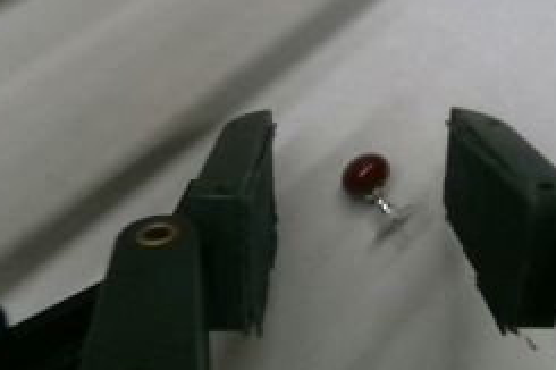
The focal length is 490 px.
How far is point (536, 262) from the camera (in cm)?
7.0
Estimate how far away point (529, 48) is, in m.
0.138
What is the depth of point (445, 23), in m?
0.140
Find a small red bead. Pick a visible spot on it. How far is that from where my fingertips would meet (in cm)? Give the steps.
Where the fingertips would meet: at (351, 155), depth ~ 11.4 cm
Small red bead: at (366, 171), depth ~ 11.1 cm
Forward = object depth - fingertip depth = 11.1 - 11.4 = -0.3 cm
Right of the fingertips ~ 0.3 cm
Down from the fingertips ~ 0.3 cm
Total distance = sqrt(forward**2 + right**2 + down**2) = sqrt((-0.3)**2 + 0.3**2 + 0.3**2) = 0.5 cm
